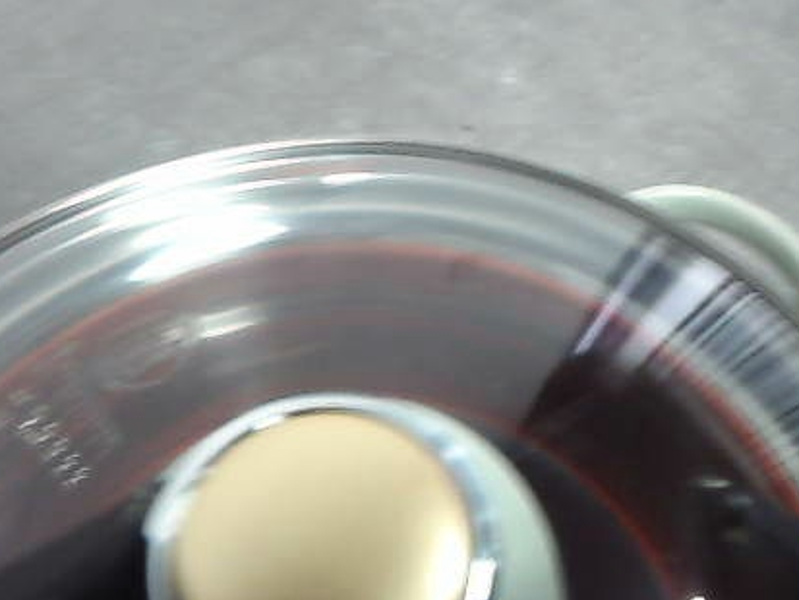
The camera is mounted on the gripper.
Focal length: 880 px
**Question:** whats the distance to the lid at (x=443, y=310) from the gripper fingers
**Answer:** approximately 8.9 centimeters

